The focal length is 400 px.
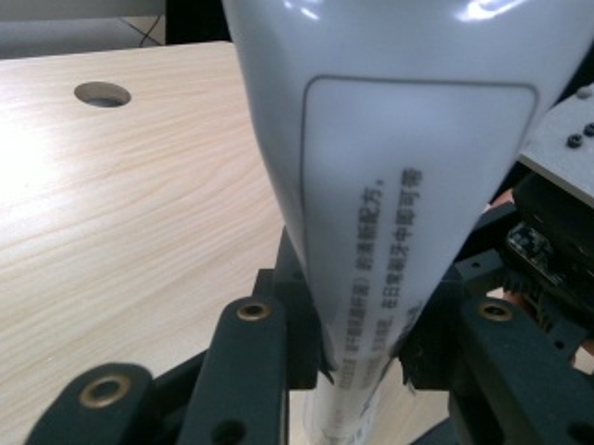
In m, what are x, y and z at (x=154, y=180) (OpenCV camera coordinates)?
(-0.115, -0.034, 0.331)

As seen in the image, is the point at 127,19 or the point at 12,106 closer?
the point at 12,106

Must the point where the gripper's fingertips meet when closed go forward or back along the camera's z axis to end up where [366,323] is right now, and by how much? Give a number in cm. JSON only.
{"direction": "back", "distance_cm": 4.0}

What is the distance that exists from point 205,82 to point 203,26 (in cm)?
85.4

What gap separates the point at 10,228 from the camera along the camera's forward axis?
26.1 centimetres

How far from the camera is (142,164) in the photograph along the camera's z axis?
342 millimetres

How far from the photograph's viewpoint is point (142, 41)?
184.2 cm

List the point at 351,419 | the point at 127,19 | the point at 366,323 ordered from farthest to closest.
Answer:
the point at 127,19 > the point at 351,419 > the point at 366,323

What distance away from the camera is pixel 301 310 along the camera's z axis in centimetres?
8.0

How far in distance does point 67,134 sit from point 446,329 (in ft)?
1.18

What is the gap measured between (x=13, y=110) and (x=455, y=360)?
0.40 meters

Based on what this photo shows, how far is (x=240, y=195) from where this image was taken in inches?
13.68

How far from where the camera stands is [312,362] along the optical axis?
0.269 feet

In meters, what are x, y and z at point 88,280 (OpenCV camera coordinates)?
(-0.127, 0.036, 0.250)

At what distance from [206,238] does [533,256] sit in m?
0.22

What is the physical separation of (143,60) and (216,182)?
0.23 metres

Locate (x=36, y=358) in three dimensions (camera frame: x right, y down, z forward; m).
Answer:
(-0.133, 0.069, 0.209)

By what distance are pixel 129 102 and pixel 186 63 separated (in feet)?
0.42

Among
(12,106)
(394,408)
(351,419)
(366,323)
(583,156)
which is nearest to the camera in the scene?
(366,323)

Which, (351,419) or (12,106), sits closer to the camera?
(351,419)

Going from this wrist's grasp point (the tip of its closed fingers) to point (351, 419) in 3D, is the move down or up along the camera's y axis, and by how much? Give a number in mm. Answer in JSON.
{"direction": "down", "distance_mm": 40}

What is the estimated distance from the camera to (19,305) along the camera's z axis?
0.23 metres

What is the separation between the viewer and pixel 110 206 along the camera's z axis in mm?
298

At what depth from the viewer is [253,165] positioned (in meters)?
0.39

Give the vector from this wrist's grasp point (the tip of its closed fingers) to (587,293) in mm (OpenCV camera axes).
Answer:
(97, 20, 36)

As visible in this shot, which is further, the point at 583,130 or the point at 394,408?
the point at 394,408

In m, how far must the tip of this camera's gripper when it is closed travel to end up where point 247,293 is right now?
0.18
